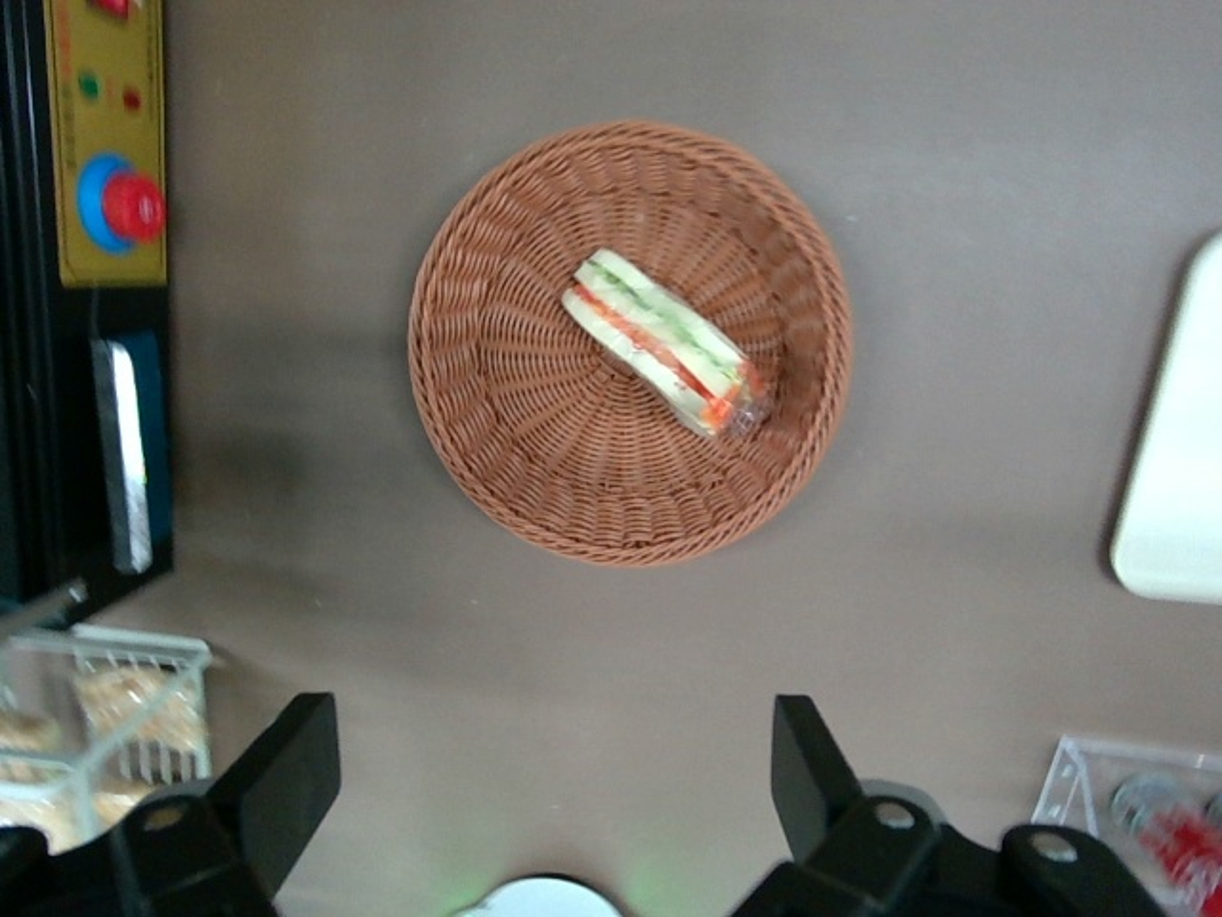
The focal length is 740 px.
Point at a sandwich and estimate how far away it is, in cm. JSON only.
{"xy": [665, 369], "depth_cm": 43.9}
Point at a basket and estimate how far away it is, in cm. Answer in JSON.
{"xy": [516, 411], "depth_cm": 55.1}
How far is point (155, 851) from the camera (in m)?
0.097
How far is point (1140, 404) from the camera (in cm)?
52.8
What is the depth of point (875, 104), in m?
0.487
